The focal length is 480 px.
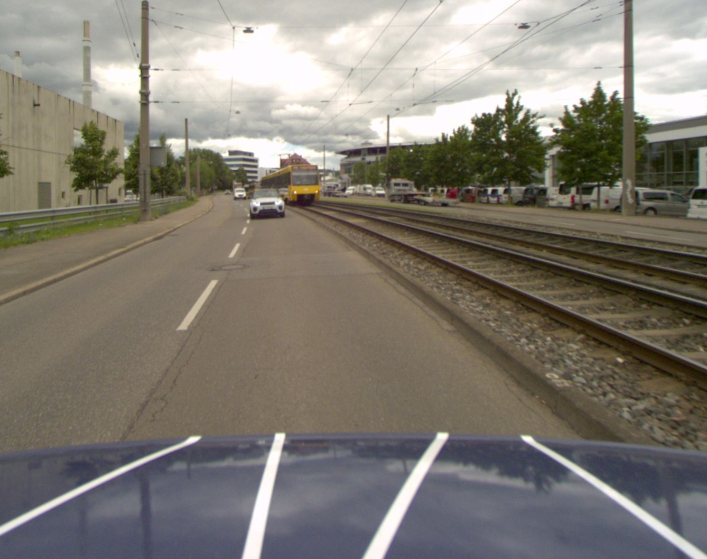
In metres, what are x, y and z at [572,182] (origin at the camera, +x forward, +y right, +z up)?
(31.06, 12.99, 6.12)

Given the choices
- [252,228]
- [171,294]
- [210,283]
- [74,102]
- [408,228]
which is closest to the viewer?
[171,294]

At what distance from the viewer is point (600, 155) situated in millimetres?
29492

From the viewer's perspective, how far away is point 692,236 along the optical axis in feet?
58.7

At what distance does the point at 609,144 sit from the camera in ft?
95.9

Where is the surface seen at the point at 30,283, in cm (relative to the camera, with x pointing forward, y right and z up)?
(835, -607, -11)

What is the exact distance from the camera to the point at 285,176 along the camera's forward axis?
147ft

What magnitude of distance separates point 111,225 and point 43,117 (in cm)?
1078

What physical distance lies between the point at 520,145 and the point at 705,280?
112 ft

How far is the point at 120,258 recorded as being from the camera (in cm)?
1200

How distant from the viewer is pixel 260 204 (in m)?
25.1

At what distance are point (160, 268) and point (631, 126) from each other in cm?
2448

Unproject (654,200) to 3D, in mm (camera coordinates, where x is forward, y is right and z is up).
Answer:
(31476, 17595, 4983)

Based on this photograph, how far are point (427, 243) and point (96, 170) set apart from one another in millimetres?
18540

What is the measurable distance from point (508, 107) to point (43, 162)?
35636 millimetres

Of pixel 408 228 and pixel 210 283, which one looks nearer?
pixel 210 283

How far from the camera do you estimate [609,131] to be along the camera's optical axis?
2917 cm

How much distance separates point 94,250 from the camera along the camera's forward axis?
1278cm

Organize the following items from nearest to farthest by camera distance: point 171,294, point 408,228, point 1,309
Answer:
point 1,309 → point 171,294 → point 408,228

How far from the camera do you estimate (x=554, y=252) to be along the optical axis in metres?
11.9

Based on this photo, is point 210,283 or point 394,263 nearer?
point 210,283

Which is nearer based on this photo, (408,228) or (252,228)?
(408,228)

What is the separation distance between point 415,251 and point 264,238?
21.6ft
